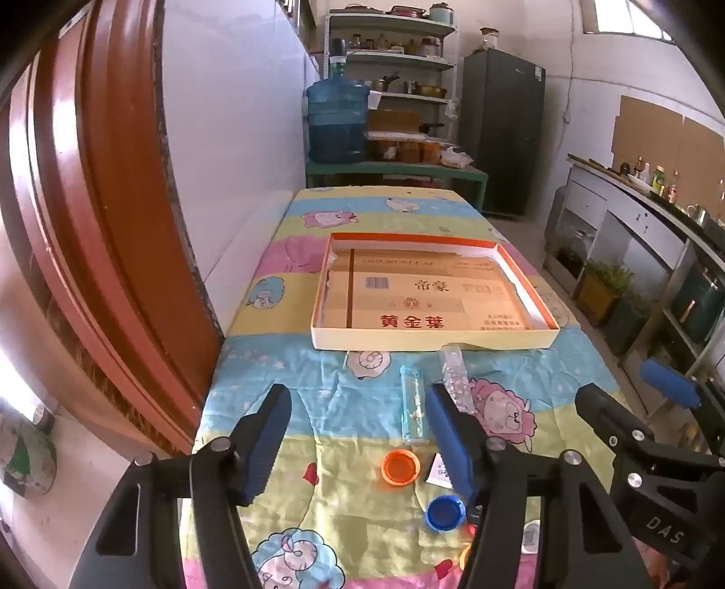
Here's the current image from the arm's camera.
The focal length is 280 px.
Which object lies further away from the lens, the surface at (430, 444) or the surface at (425, 299)?
surface at (425, 299)
The surface at (246, 325): how much farther than the surface at (506, 455) in centimeters?
26.1
Along the viewing direction, how far away is the surface at (457, 184) in centimeters?
218.9
depth check: the surface at (416, 191) beyond the surface at (337, 113)?
no
